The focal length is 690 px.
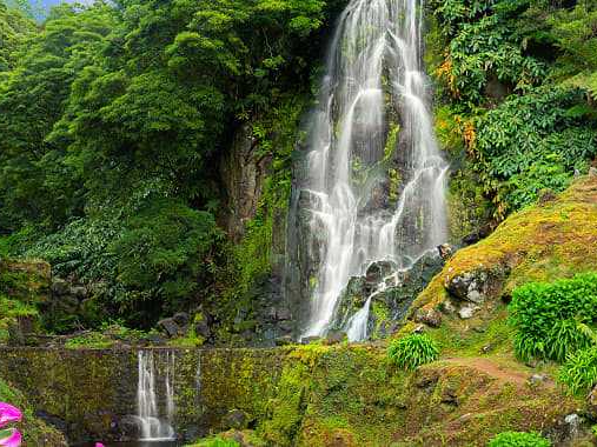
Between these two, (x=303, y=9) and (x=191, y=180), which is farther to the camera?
(x=191, y=180)

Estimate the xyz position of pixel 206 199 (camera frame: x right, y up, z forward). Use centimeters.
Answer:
(-299, 78, 2228)

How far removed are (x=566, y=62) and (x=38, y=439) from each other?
13.1 metres

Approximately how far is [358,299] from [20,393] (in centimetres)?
675

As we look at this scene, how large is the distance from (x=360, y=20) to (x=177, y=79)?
5.38 metres

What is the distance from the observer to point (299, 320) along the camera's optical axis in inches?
674

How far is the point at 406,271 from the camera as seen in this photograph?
14.5 metres

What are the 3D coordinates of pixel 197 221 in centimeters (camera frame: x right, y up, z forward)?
(-287, 5, 1942)

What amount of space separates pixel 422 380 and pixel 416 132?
397 inches

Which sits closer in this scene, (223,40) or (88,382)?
(88,382)

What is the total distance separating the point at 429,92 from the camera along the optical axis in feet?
59.4

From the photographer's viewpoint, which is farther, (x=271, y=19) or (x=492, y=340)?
(x=271, y=19)

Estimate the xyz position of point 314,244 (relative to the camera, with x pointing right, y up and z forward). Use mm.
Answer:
(408, -523, 17561)

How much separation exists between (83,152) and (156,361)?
28.6ft

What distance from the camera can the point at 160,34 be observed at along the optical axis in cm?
1911

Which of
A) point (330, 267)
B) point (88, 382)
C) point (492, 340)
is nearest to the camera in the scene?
point (492, 340)

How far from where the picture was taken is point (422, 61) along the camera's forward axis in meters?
18.6

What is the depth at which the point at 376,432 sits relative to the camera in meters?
8.81

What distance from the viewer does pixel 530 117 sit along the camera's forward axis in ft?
52.2

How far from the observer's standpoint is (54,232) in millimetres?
28349

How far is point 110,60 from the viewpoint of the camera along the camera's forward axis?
20.5m

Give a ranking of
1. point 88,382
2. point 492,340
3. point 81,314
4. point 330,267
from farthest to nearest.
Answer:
point 81,314, point 330,267, point 88,382, point 492,340

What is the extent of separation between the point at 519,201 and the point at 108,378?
9.11 m
